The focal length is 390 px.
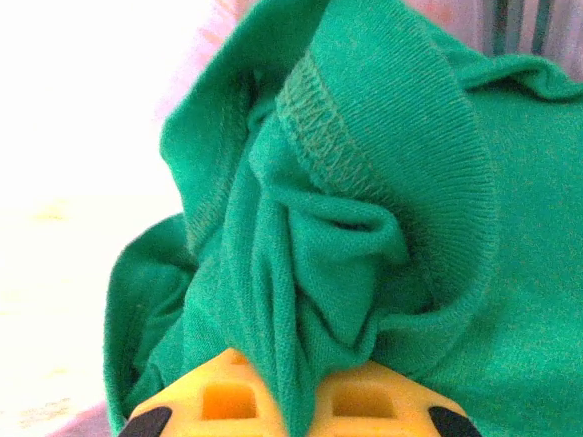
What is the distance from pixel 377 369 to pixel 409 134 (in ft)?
0.145

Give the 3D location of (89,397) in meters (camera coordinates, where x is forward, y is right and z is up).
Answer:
(0.384, -0.198, -0.175)

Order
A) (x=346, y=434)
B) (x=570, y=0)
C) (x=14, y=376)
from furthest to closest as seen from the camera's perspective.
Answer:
1. (x=14, y=376)
2. (x=570, y=0)
3. (x=346, y=434)

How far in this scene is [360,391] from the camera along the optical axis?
0.070 meters

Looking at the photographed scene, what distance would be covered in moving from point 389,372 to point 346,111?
0.160 feet

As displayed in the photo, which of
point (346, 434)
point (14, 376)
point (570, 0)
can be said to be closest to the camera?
point (346, 434)

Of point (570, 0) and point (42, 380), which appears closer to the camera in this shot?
point (570, 0)

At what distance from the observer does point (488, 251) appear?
70mm

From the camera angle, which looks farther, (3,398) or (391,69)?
(3,398)

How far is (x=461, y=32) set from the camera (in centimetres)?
23.6

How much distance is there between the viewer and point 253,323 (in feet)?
0.226

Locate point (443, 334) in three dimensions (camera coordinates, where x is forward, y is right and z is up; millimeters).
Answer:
(72, 28, -22)

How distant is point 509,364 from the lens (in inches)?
2.99

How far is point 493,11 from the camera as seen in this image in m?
0.225

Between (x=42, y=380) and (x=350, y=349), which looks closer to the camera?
(x=350, y=349)

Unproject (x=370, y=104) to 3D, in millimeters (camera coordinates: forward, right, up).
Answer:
(67, 14, 20)

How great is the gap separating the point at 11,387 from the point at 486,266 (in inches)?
15.08

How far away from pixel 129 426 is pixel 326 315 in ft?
0.113

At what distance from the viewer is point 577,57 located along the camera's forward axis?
22.5 cm

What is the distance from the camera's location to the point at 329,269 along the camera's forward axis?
6.7 cm

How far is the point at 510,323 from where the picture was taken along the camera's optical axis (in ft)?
0.263

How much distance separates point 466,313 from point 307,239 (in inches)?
1.32
